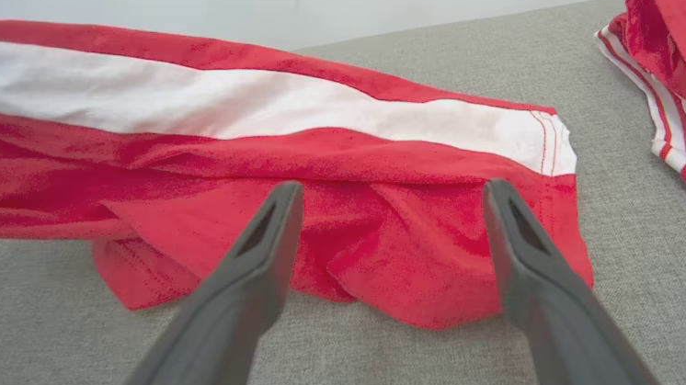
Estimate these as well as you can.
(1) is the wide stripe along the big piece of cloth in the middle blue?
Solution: no, it's white
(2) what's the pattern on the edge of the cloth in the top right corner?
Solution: it has red and white stripes.
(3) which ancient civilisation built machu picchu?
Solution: the inca
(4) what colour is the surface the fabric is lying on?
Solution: grey
(5) What's the camera depth reading for the garment at 233,158 (cm)?
Solution: 20.7 cm.
(6) is the spot at 559,383 closer than 4 cm to the camera
Answer yes or no.
Solution: No.
(7) need distance the garment at 233,158 to the spot at 112,209
[cm]
Solution: 5.8 cm.
